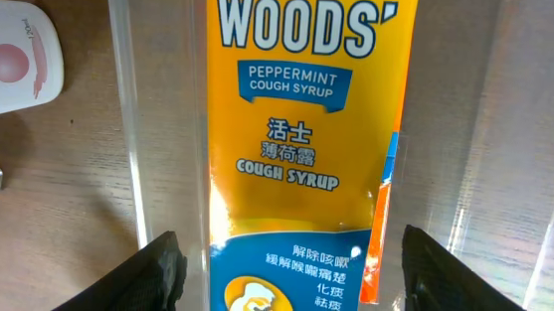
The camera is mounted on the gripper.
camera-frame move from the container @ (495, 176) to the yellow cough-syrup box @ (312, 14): 103 millimetres to the left, 53 millimetres up and 80 millimetres back
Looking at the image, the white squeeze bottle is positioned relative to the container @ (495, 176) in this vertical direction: up.
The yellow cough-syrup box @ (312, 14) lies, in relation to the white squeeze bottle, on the right side of it in the image.
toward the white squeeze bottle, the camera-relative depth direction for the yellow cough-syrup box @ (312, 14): farther
